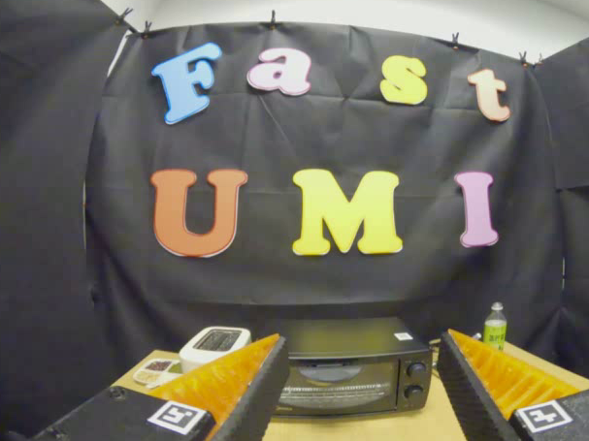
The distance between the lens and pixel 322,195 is 990 millimeters.
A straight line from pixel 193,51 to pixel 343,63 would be 604 millimeters long.
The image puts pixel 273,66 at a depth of 1026 millimeters.
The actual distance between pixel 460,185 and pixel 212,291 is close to 932 millimeters.
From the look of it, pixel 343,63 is 1035 millimeters from the camera.
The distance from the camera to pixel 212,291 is 931 millimeters.
